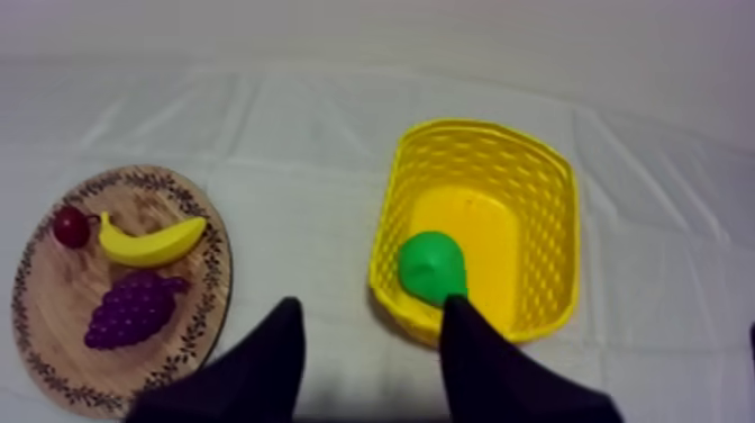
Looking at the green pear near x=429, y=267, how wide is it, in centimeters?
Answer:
~6.3 cm.
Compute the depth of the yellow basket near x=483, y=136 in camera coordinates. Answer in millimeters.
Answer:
~426 mm.
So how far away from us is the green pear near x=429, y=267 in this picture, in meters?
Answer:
~0.385 m.
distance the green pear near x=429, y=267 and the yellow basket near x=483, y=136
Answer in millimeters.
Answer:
~143 mm.
